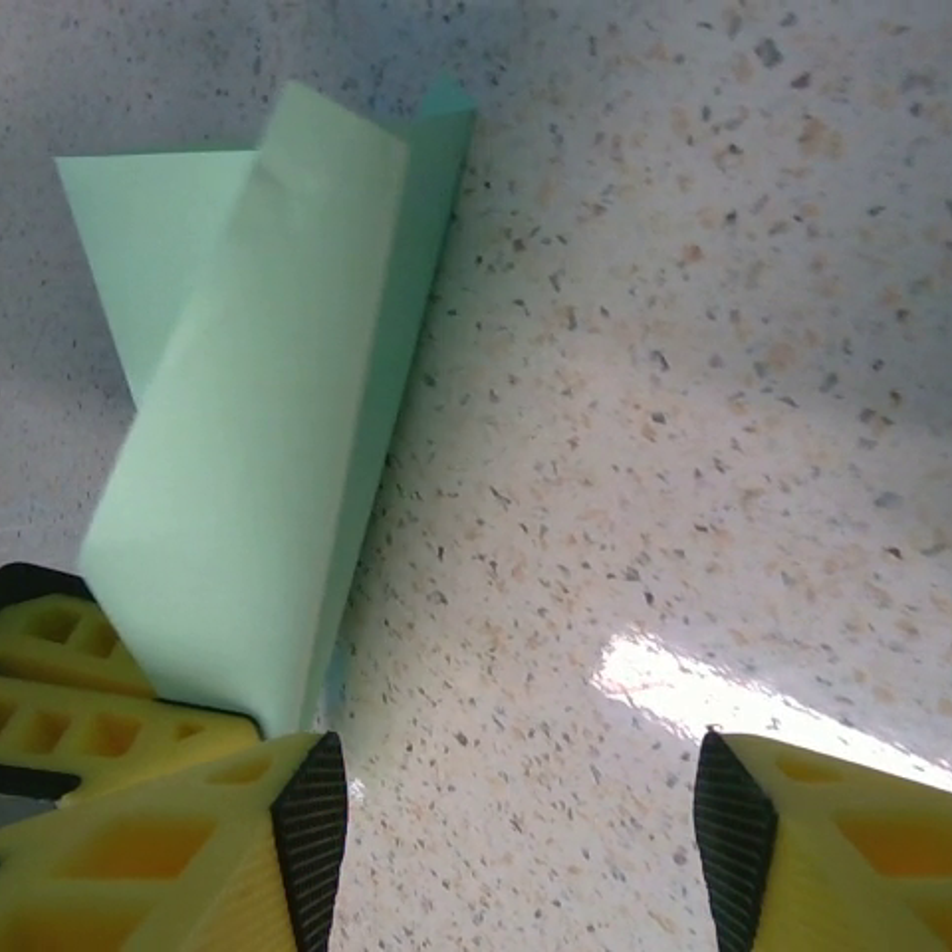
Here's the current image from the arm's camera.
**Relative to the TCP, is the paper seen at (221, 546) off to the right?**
No.

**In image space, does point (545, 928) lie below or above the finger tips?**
Below.

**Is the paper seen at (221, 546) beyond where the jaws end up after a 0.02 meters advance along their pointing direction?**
Yes.

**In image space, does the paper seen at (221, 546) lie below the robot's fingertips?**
No.

